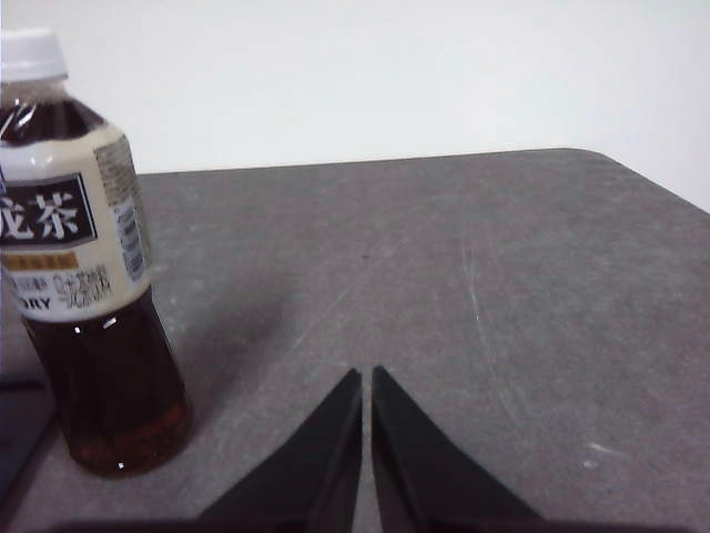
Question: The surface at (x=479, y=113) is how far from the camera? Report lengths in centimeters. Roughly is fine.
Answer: 70

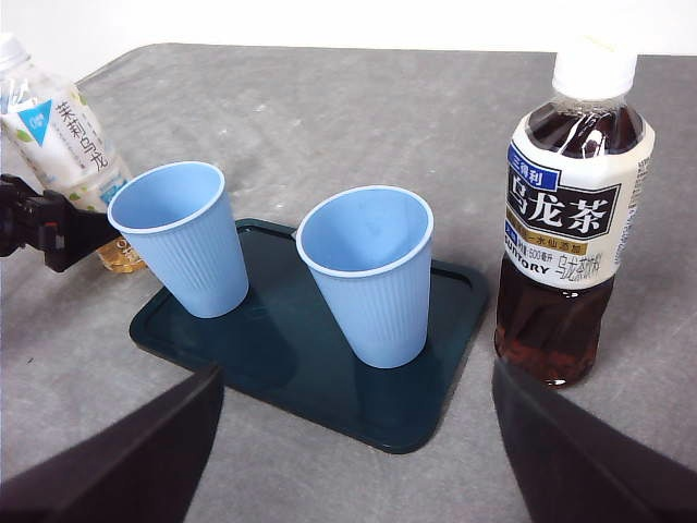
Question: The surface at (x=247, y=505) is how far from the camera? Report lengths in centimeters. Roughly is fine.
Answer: 30

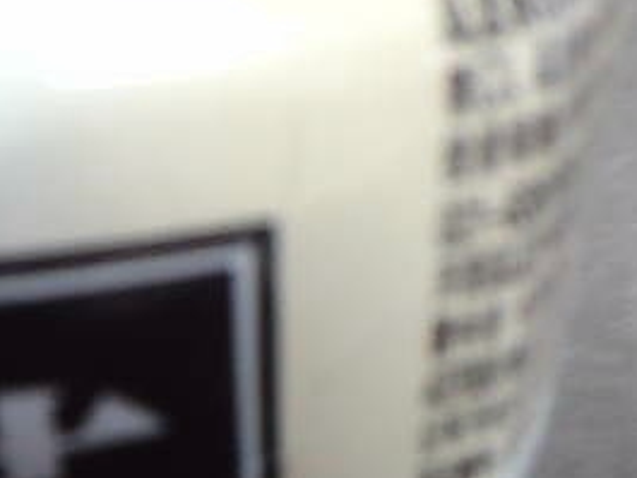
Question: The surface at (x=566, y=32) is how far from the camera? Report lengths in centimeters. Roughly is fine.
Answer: 6

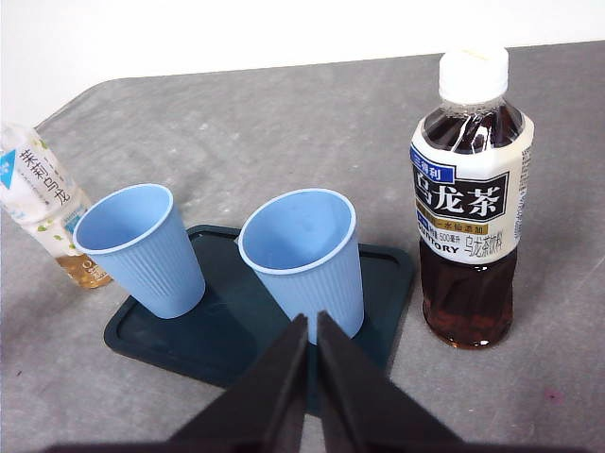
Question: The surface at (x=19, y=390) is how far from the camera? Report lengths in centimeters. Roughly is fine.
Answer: 38

